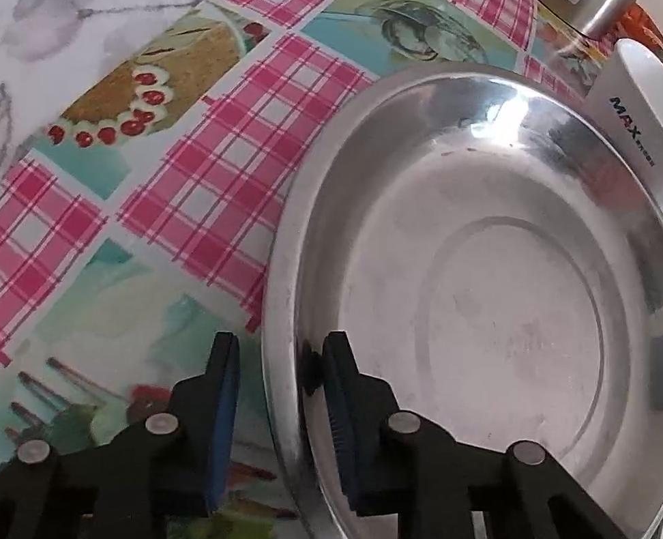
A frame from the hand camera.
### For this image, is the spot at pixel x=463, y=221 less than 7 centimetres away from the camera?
no

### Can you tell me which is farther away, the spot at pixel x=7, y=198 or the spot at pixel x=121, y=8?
the spot at pixel x=121, y=8

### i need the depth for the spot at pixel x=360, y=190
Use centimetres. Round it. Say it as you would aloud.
fourteen centimetres

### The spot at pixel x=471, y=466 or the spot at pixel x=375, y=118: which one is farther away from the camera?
the spot at pixel x=375, y=118

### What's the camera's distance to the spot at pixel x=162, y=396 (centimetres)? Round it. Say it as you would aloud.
eleven centimetres

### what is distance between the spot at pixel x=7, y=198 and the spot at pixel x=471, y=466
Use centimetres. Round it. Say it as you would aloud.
sixteen centimetres

